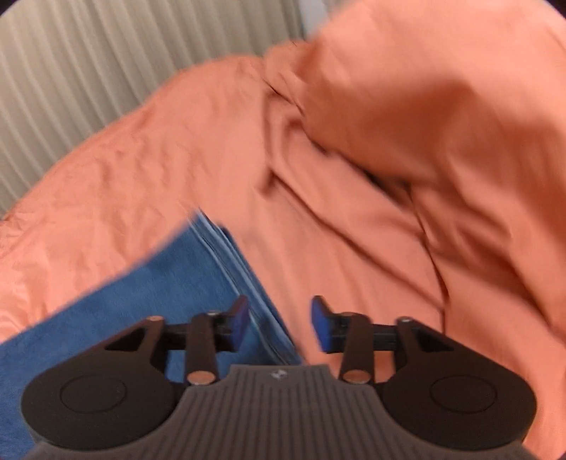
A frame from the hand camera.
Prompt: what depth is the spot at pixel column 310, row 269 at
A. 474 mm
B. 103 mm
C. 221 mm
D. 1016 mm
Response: C

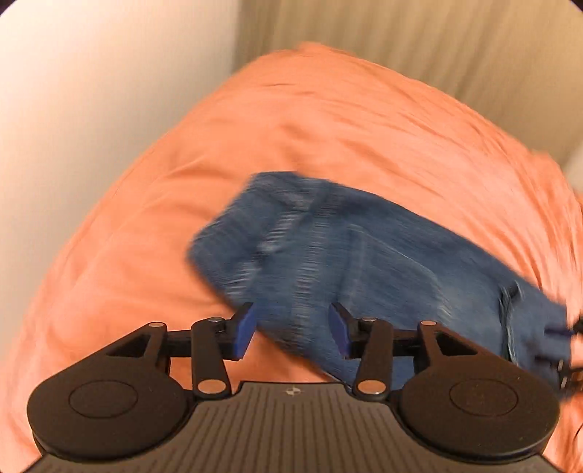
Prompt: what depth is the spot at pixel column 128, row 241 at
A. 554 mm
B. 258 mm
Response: B

